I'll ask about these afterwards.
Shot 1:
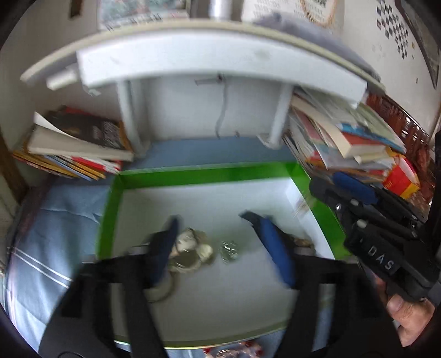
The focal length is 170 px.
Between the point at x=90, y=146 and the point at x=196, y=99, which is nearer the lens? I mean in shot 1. The point at x=90, y=146
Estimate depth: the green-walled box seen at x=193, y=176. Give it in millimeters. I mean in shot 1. About 229 mm
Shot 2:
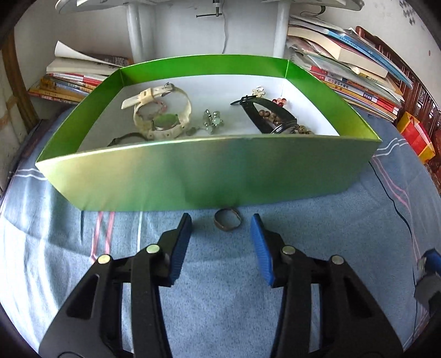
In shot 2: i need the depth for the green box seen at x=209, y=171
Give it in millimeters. About 94 mm
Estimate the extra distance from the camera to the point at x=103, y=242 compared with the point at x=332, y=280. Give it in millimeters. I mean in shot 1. About 82 mm
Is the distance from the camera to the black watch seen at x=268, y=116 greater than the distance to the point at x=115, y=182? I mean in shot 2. Yes
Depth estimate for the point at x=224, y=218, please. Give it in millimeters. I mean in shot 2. About 129 mm
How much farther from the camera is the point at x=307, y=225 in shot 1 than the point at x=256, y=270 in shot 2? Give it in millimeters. 120 mm
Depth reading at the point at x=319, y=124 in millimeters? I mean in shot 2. About 174 mm
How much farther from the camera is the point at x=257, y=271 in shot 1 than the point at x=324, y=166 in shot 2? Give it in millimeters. 89 mm
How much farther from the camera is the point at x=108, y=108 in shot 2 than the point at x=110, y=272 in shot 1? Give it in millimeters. 115 mm
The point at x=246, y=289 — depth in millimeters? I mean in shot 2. About 96 mm
